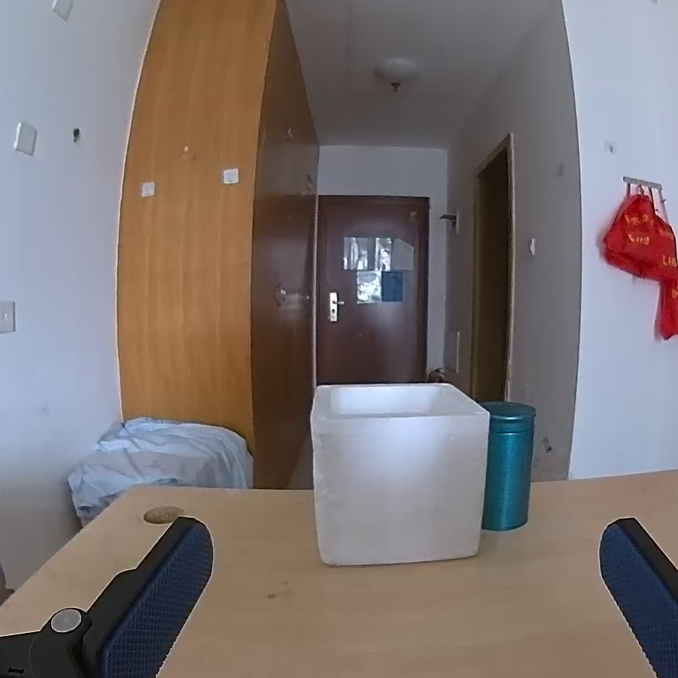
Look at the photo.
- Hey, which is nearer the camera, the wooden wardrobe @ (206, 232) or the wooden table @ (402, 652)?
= wooden table
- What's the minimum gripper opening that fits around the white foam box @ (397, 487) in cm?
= 17.3
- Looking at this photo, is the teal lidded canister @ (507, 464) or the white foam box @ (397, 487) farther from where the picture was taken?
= teal lidded canister
